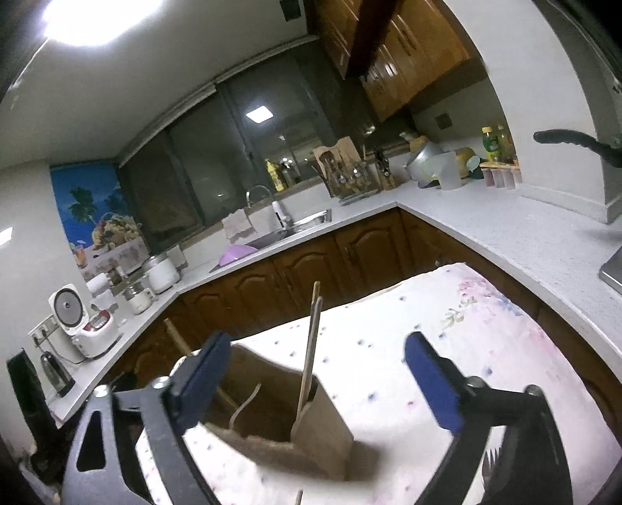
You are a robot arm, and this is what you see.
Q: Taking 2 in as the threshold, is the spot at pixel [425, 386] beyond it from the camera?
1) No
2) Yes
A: 2)
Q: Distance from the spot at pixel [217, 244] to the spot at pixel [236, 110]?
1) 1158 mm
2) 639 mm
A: 1)
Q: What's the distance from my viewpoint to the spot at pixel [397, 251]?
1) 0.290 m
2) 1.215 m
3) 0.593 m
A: 2)
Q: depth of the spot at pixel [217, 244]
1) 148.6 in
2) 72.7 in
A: 2)
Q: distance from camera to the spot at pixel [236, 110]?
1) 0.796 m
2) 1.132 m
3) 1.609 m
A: 3)
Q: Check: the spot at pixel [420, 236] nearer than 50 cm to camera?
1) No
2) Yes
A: 1)
